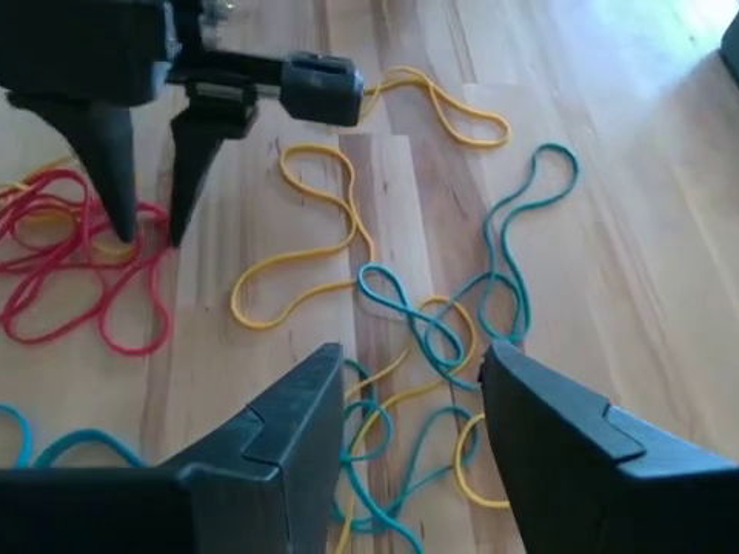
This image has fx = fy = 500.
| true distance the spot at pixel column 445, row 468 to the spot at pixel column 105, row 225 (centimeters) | 21 |
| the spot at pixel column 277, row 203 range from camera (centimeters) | 28 |
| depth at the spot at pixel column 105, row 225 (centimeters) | 26 |
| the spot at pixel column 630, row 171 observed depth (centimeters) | 32 |
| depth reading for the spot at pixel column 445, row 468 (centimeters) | 23 |
